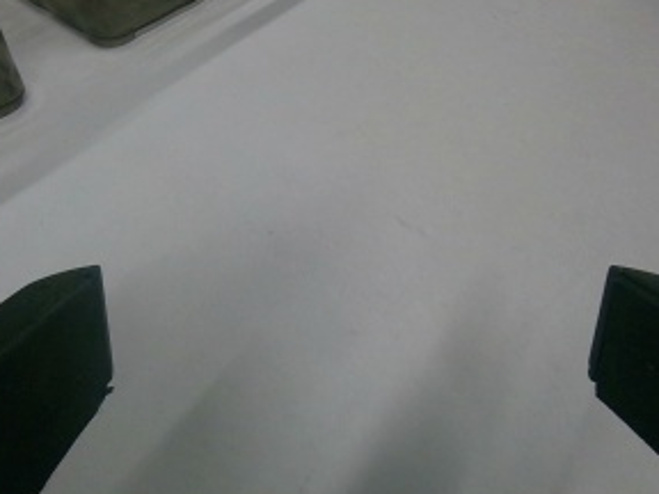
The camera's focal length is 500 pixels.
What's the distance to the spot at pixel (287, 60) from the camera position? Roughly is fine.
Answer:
20 centimeters.
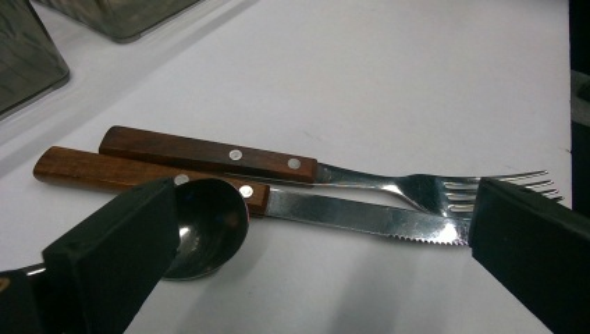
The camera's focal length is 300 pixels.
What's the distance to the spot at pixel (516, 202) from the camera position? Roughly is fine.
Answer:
6 centimeters.
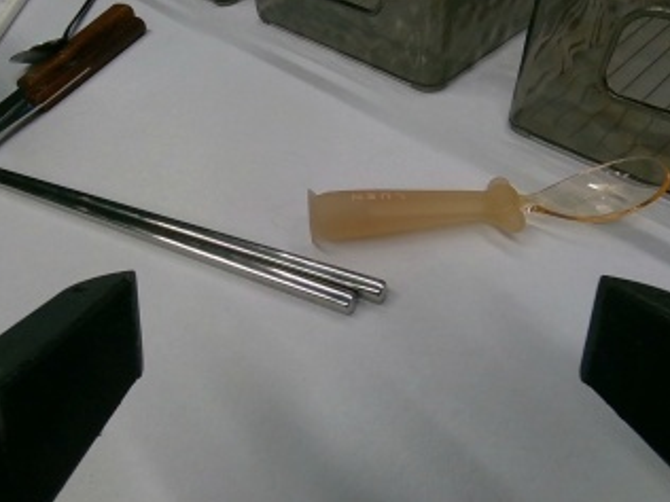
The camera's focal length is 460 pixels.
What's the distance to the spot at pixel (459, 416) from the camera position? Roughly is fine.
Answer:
14 centimeters.
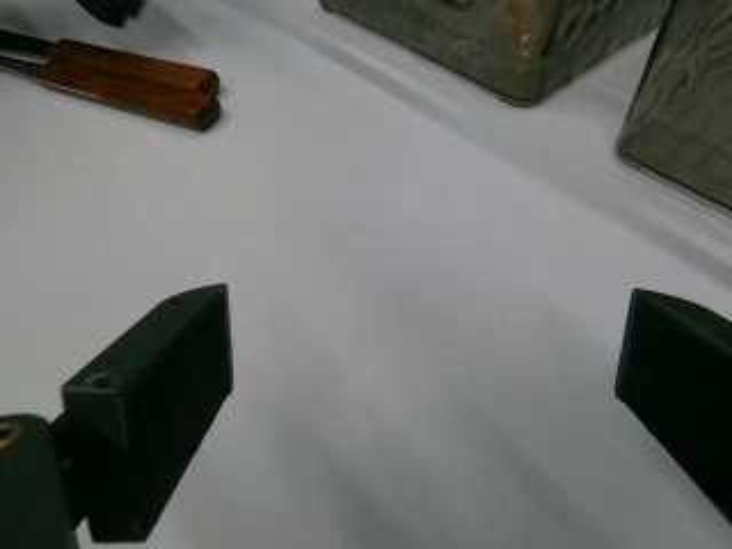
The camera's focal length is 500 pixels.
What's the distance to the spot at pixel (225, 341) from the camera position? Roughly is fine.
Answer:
9 centimeters.
